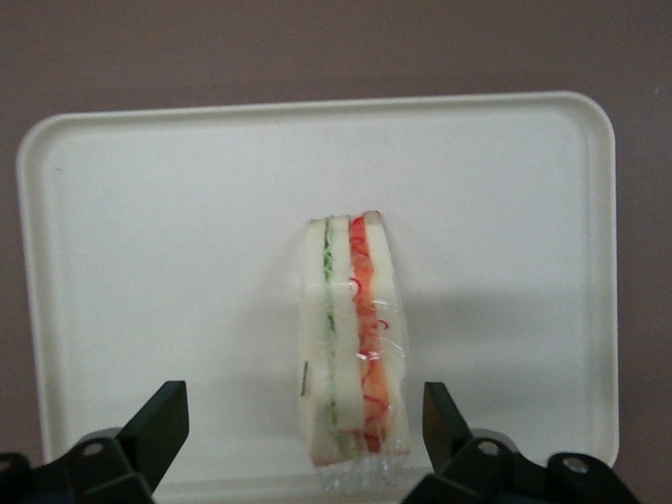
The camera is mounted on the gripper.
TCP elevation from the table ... 11.2 centimetres
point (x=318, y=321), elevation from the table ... 6.6 centimetres
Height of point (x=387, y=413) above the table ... 9.5 centimetres
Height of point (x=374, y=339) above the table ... 7.3 centimetres
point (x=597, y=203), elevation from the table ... 0.0 centimetres
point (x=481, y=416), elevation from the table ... 0.0 centimetres
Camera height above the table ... 27.4 centimetres
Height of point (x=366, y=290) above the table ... 5.6 centimetres
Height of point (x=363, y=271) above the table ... 4.7 centimetres
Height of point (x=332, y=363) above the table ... 8.1 centimetres
